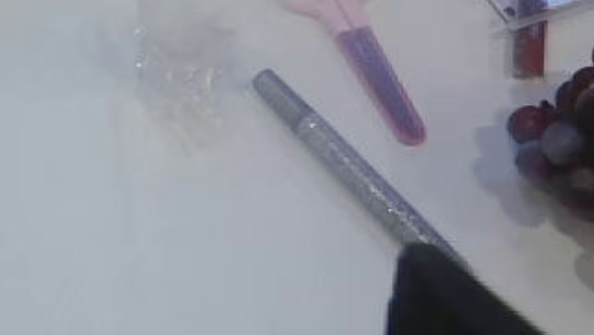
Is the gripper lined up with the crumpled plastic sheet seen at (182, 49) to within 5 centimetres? No
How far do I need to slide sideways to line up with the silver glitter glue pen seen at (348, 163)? Right by 7.8 centimetres
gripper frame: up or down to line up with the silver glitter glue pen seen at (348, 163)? Down
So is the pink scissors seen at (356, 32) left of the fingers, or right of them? Right
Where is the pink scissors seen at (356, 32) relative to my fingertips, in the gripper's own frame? Right by 9.3 centimetres, down by 7.5 centimetres, forward by 33.5 centimetres
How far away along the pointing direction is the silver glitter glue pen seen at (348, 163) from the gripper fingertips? About 26.0 centimetres
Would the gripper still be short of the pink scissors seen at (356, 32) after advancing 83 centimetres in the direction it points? No
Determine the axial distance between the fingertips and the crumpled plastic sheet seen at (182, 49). About 33.0 centimetres
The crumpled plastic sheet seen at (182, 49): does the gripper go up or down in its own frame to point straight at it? Down
